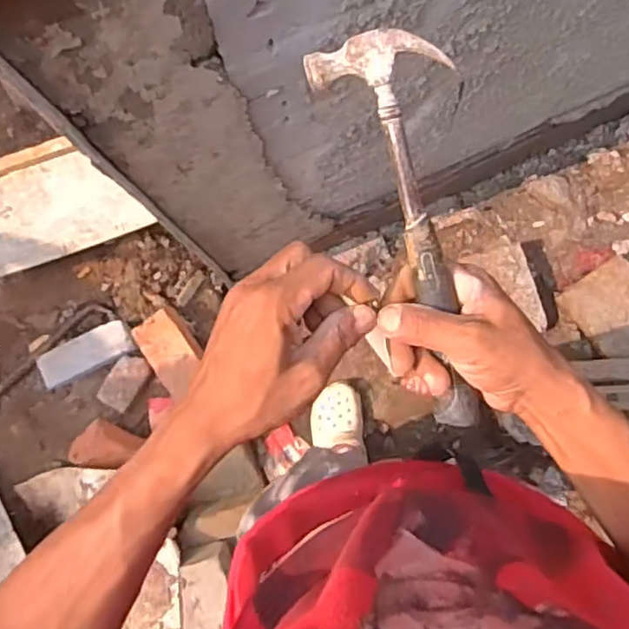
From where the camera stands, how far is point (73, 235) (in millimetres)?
1339

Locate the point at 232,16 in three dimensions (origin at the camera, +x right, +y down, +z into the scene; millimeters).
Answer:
(-79, -287, 596)

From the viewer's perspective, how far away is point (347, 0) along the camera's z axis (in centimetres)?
64.1

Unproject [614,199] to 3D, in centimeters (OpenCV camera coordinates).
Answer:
(67.8, -26.1, 139.4)

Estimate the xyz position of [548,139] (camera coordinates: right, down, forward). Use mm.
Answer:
(553, -414, 1453)

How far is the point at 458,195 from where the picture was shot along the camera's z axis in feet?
4.99

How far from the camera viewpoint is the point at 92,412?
1435 millimetres

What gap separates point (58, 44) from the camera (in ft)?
1.76

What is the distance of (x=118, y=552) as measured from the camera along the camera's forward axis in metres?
0.38

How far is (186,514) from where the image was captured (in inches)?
51.88

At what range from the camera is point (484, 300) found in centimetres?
42.3

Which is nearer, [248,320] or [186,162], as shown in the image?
[248,320]

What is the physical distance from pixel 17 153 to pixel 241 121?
798 millimetres

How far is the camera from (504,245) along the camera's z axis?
1364 mm

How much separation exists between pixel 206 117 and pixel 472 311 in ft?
1.48

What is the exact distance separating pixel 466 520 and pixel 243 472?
0.98m

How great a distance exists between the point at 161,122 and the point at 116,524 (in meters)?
0.48

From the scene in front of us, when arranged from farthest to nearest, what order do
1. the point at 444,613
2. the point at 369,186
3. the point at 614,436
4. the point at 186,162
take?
the point at 369,186
the point at 186,162
the point at 614,436
the point at 444,613

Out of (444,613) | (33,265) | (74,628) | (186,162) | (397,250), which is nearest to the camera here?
(444,613)

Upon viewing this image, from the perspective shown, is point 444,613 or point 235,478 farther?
point 235,478

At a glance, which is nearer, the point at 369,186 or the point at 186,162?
the point at 186,162

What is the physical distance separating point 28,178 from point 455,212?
0.93 meters

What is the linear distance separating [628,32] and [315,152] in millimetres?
575
